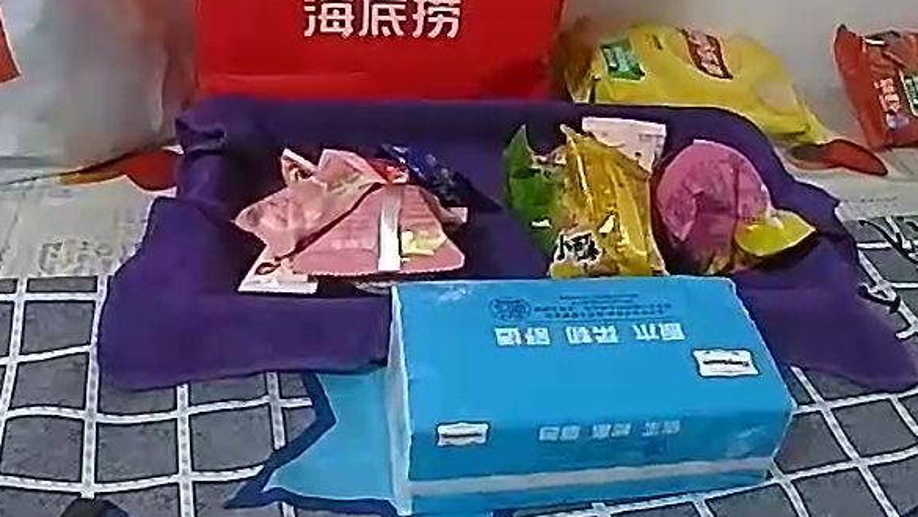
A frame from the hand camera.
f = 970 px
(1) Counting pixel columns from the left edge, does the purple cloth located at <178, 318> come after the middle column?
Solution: no
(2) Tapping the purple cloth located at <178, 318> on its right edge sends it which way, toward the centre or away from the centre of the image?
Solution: away from the centre
